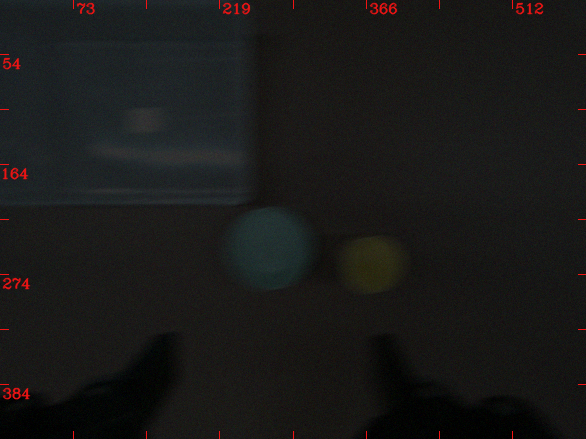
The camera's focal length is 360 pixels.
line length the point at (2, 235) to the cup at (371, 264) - 56.2cm
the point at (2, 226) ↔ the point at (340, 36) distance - 58.1cm
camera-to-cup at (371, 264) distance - 53.2cm
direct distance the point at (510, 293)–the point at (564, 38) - 39.1cm
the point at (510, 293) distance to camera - 56.4cm
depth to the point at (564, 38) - 52.2cm
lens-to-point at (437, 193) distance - 54.3cm
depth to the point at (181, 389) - 57.0cm
